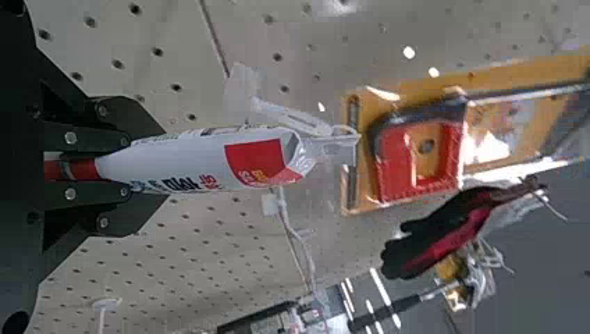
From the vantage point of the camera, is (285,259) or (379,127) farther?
(285,259)

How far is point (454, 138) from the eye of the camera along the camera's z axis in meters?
0.235

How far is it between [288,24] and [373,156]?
0.117m

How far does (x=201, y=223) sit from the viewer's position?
0.347 metres

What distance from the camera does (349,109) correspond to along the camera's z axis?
0.204 metres

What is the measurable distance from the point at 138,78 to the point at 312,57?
0.439ft

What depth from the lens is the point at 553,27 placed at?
29.1cm

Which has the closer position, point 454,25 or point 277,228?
point 454,25

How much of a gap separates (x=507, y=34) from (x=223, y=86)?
10.52 inches

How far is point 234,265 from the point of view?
1.415ft

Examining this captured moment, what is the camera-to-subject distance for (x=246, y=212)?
0.358 m

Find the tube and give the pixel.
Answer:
(209, 159)

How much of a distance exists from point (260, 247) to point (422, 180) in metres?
0.247

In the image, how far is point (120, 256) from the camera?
0.348 m

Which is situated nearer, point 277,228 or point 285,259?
point 277,228

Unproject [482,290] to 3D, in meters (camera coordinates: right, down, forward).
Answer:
(0.326, 0.211, 0.527)

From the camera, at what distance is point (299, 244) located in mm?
442

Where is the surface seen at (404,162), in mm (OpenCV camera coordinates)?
(84, -7, 235)
